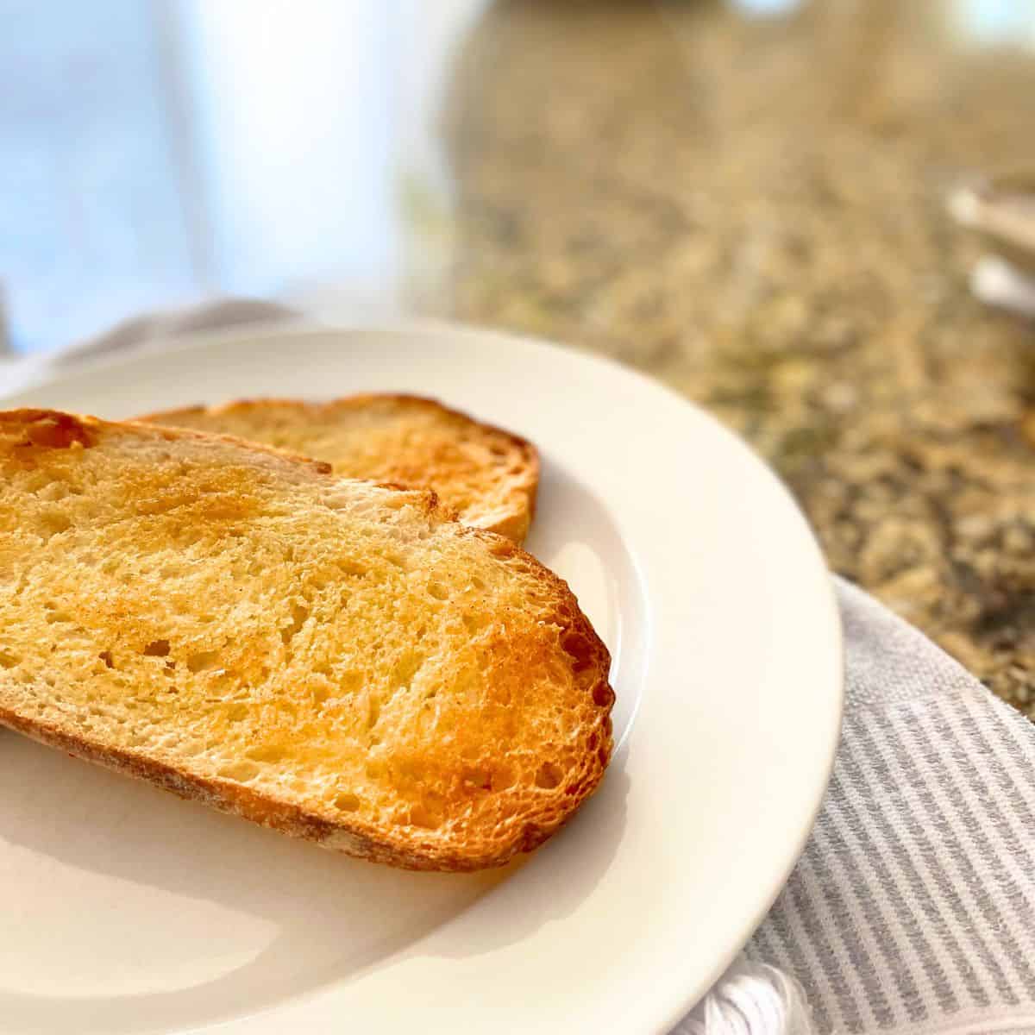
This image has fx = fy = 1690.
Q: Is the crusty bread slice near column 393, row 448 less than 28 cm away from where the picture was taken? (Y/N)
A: N
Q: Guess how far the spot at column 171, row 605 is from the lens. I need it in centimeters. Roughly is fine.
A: 34 cm
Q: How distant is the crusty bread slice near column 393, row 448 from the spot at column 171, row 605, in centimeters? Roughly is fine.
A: 8 cm
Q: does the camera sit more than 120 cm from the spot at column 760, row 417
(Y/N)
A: N
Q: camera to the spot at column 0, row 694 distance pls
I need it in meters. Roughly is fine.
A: 0.33 m
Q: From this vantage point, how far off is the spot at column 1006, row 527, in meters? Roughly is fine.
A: 0.44 m
